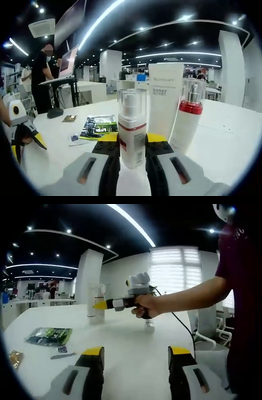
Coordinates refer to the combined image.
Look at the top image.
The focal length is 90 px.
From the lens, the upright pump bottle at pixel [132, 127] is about 84 millimetres away.
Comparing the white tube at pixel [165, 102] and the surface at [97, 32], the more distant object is the surface at [97, 32].
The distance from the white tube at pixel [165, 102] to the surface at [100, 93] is 1998 millimetres.
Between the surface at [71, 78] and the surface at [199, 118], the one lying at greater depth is the surface at [71, 78].
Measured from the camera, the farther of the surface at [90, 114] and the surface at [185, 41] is the surface at [185, 41].
